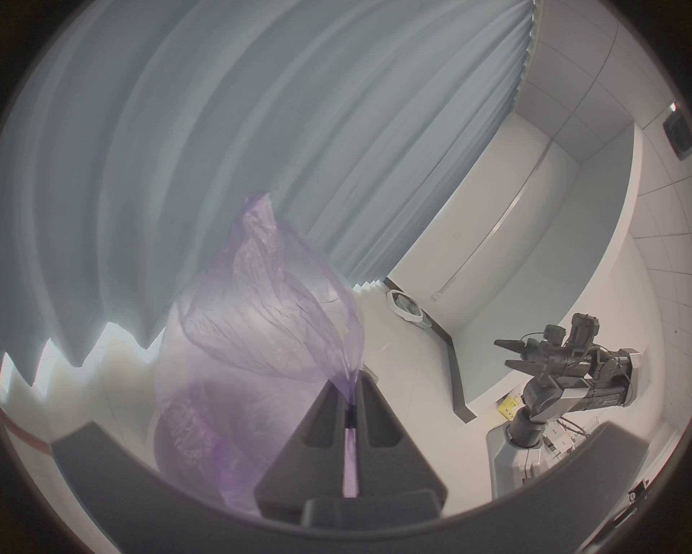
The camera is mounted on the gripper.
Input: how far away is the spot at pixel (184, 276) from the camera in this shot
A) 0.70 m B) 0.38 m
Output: B
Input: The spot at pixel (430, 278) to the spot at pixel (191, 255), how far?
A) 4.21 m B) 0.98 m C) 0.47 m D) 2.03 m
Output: D
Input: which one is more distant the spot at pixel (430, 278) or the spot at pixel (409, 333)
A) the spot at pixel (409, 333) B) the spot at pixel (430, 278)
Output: B
